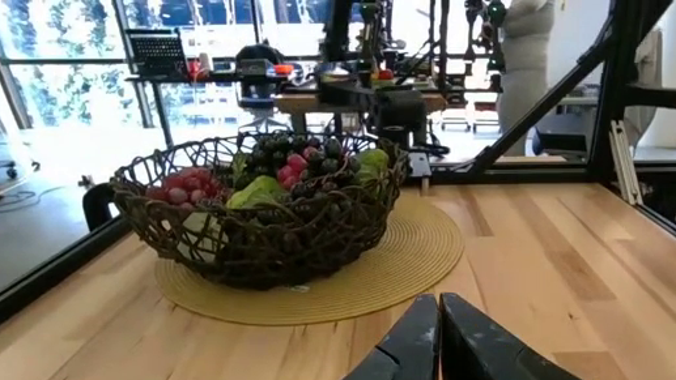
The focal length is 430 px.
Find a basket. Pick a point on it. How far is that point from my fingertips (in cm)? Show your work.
Where the fingertips would meet: at (437, 313), depth ≈ 11.0 cm
Basket: at (267, 246), depth ≈ 37.5 cm
Ahead = object depth - fingertip depth = 37.5 - 11.0 = 26.5 cm
Right of the fingertips ≈ -12.6 cm
Down from the fingertips ≈ -1.3 cm
Distance = sqrt(ahead^2 + right^2 + down^2) = sqrt(26.5^2 + (-12.6)^2 + (-1.3)^2) = 29.4 cm
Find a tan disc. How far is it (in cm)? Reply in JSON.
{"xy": [415, 256], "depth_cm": 49.5}
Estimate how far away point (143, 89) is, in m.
4.00
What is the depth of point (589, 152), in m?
0.74
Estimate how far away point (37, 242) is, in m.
2.51
